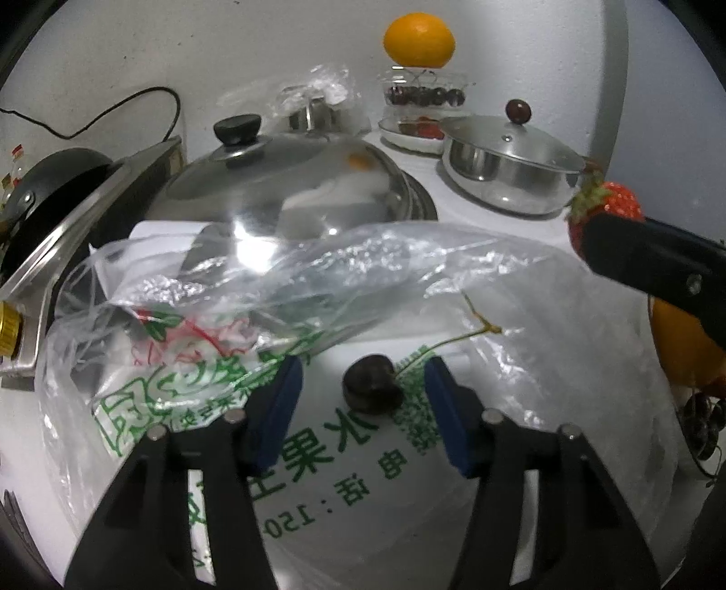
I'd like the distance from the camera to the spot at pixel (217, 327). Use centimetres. Relative to the camera, the spot at pixel (217, 327) sits at a depth of 11.9 centimetres.
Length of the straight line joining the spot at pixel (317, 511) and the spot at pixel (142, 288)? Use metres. A straight line from the spot at pixel (317, 511) to the spot at pixel (142, 288) would be 0.128 metres long.
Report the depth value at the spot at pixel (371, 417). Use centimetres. In this image, the depth of the spot at pixel (371, 417) is roughly 12.4 centimetres.
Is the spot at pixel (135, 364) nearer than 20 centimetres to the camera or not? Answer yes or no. Yes
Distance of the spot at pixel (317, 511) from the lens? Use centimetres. From where the picture was taken, the spot at pixel (317, 511) is about 9.3 centimetres away.
